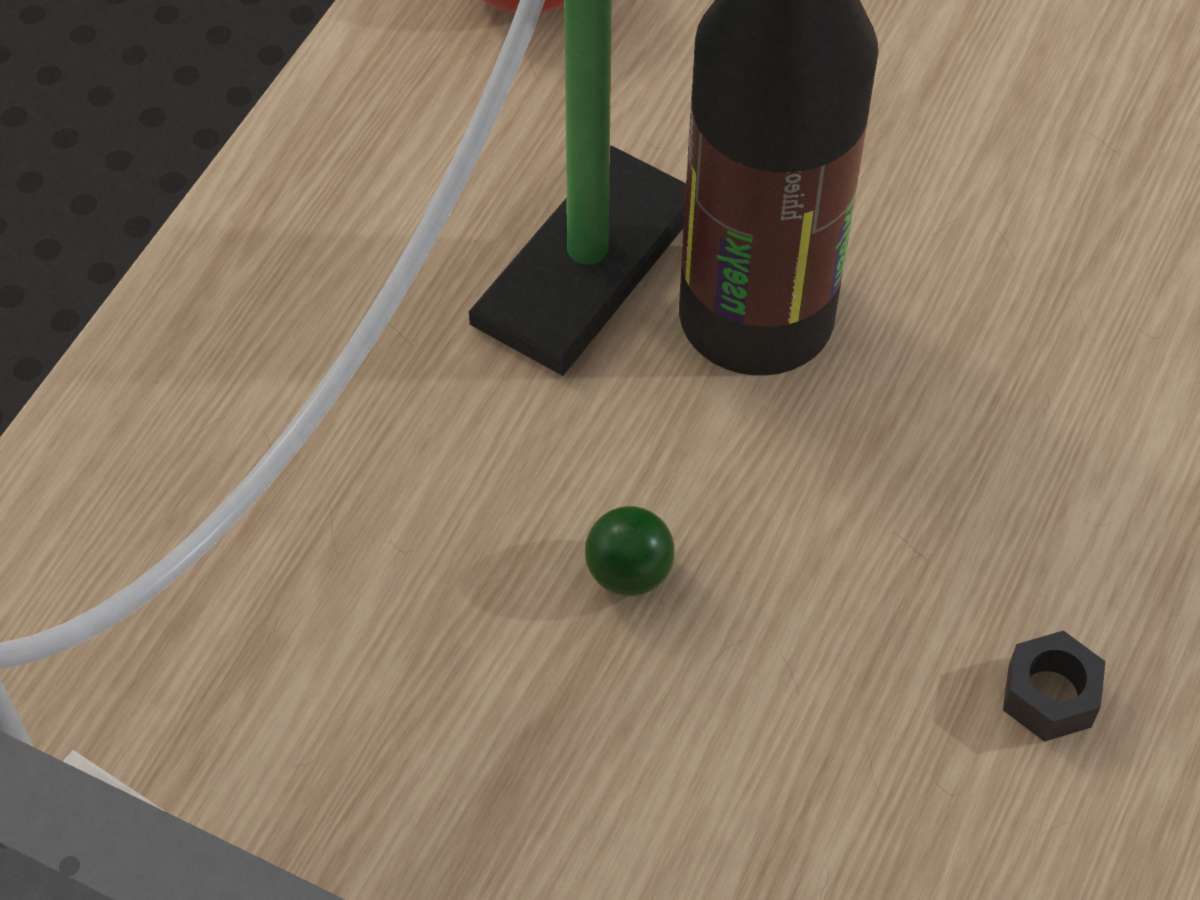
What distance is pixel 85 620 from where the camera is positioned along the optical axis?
801 mm

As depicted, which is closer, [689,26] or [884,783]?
[884,783]

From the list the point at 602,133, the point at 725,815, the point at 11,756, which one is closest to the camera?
the point at 11,756

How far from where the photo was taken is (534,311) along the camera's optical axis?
3.432 feet

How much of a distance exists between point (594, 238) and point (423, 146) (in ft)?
0.417

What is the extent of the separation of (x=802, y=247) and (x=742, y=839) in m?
0.258

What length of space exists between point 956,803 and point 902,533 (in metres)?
0.133

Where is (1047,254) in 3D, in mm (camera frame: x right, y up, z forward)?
(221, 97, 1085)

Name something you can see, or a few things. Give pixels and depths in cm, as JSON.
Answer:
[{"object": "nut", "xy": [1064, 663], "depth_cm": 95.2}]

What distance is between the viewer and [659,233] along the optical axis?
1072mm

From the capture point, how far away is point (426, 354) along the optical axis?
105.1 cm

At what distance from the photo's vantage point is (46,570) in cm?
98.6

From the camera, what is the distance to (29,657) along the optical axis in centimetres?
77.0

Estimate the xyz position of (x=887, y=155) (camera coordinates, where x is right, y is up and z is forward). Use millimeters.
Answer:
(146, 150, 1118)

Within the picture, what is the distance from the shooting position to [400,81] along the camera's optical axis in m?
1.144

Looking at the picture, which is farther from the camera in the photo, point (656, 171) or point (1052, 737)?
point (656, 171)

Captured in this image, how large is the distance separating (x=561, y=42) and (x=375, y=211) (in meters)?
0.146

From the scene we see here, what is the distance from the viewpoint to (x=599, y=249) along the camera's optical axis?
1054 millimetres
